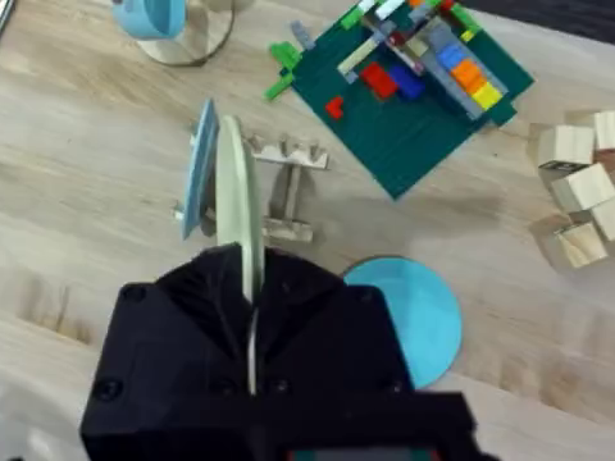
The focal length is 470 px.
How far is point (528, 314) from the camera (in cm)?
40.0
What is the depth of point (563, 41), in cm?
41.3
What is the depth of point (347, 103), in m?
0.43
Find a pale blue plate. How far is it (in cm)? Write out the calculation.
Location: (424, 309)
Endpoints: (380, 259), (450, 364)
Span in the image = √((450 − 380)² + (364 − 259)²) = 126 px
Physical span ≈ 10.6 cm
Depth = focal length × physical span / span in the image = 470 × 10.6 / 126 = 39.5 cm
